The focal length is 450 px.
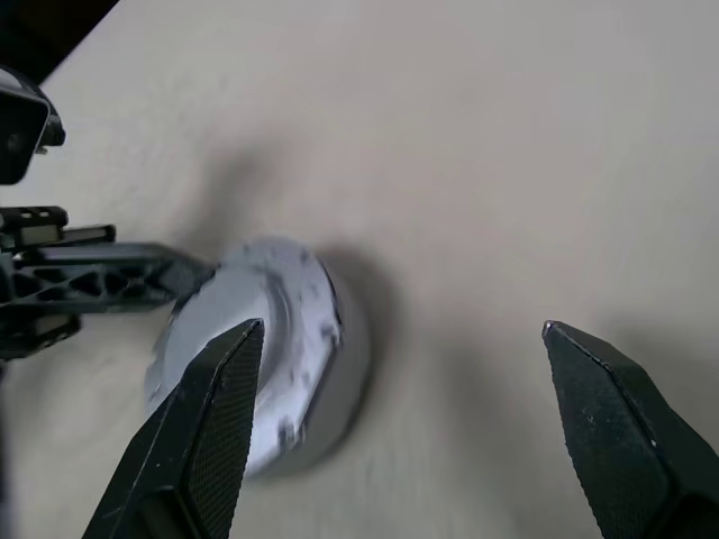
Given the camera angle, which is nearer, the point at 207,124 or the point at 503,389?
the point at 503,389

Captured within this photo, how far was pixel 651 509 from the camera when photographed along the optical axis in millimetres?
63

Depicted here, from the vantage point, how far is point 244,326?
10.0 centimetres

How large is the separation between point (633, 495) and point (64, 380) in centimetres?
27.0

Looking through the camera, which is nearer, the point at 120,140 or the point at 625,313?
the point at 625,313

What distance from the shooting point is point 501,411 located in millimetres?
129

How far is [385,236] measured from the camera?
7.04 inches

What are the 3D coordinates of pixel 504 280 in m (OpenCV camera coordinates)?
(0.049, 0.004, 0.145)

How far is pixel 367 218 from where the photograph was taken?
18.8 cm

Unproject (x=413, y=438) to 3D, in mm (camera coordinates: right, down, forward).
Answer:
(18, 53, 137)

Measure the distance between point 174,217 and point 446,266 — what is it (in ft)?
0.586

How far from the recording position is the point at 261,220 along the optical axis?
0.225 m

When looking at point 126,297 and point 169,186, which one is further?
point 169,186

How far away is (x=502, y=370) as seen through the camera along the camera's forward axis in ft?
0.442

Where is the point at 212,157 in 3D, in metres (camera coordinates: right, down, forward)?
(-0.089, -0.070, 0.278)

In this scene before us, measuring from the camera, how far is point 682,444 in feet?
0.212

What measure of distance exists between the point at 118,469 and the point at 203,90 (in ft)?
1.040

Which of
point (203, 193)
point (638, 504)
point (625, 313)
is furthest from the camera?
point (203, 193)

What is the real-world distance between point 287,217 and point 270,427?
11.4cm

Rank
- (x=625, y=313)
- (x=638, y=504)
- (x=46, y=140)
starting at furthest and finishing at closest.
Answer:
(x=46, y=140)
(x=625, y=313)
(x=638, y=504)

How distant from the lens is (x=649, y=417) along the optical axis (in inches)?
2.69

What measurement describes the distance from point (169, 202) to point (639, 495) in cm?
27.4

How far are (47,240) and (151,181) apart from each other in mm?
142
